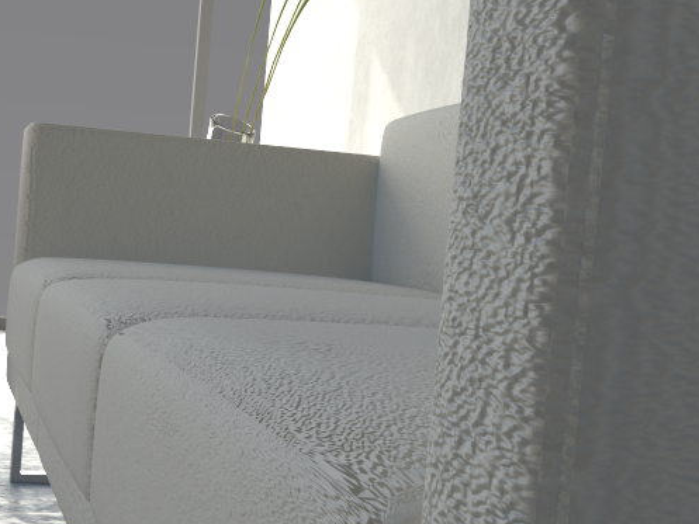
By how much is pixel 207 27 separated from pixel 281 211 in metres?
2.89

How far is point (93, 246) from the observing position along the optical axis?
2008mm

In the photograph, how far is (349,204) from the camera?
2146 mm

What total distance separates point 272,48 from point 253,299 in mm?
2839

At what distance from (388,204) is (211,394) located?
1.53 m

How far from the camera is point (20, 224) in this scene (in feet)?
6.53

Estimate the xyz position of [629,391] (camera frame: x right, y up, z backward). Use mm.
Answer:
(61, -29, -281)

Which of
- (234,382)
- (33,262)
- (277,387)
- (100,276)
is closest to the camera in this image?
(277,387)

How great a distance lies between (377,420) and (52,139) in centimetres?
164

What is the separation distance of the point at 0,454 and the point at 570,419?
208 cm

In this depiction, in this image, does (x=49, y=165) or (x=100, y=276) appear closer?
(x=100, y=276)

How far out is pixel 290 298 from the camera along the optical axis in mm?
1133

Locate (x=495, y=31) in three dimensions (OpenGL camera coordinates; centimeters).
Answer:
(4, 6, -32)

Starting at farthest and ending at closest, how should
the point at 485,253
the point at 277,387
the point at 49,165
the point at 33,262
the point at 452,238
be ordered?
the point at 49,165
the point at 33,262
the point at 277,387
the point at 452,238
the point at 485,253

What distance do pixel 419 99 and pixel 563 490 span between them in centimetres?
239

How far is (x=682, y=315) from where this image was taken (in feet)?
0.93

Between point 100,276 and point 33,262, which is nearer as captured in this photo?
point 100,276

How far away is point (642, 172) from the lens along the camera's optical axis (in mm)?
280

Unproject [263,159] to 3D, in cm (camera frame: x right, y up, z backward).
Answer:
(-14, 17, -209)

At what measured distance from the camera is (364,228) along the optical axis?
2.16m

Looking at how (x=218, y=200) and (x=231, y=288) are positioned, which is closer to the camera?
(x=231, y=288)

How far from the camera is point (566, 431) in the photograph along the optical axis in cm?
28

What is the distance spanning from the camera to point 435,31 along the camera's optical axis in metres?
2.59
